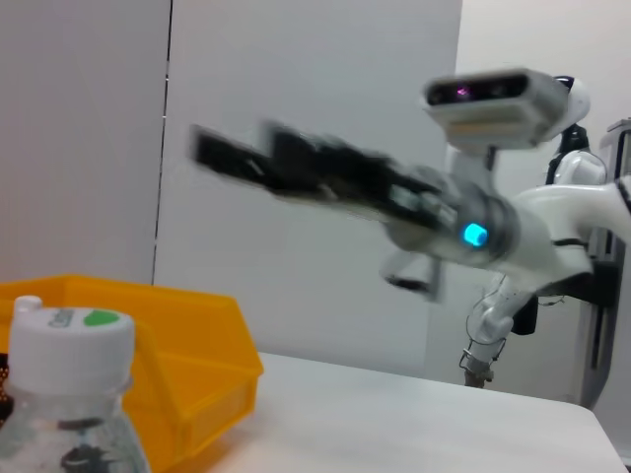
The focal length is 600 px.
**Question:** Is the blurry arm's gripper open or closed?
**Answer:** The gripper is too blurred to tell for sure whether it is open or closed.

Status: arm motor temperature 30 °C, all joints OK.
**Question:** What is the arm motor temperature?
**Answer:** The arm motor temperature is 30 °C.

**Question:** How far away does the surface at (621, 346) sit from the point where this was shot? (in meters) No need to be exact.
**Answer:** Approximately 1.90 meters.

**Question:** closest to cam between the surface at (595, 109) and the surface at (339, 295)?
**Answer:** The surface at (339, 295).

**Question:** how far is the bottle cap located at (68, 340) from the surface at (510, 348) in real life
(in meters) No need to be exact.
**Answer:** Approximately 2.57 meters.

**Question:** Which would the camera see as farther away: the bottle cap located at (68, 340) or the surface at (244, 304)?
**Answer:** The surface at (244, 304).

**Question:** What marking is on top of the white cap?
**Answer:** There is a green patch on top of the white cap.

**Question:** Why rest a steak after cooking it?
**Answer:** Resting lets the juices redistribute so less is lost when the steak is cut.

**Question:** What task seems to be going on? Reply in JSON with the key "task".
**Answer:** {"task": "robot arms working at a white table with a bottle and a bin, possibly to move items"}

